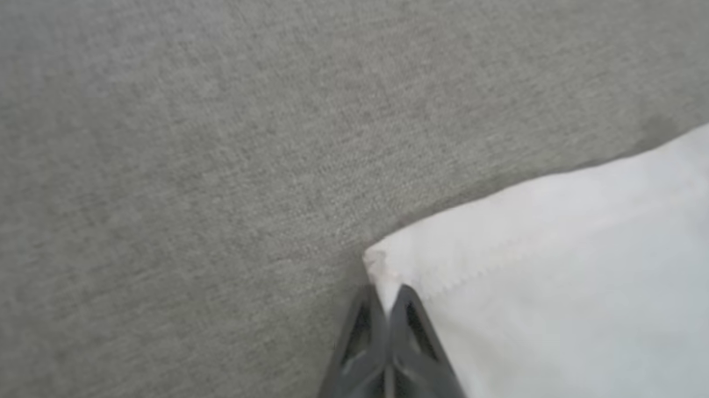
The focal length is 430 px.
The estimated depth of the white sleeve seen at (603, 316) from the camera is 0.110 meters.
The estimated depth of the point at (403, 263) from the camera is 0.104 meters.
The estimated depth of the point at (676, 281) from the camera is 0.117 meters.
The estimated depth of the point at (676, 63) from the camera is 0.145 meters.
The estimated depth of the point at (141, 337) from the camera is 0.093 meters.
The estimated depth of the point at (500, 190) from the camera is 0.118 meters.
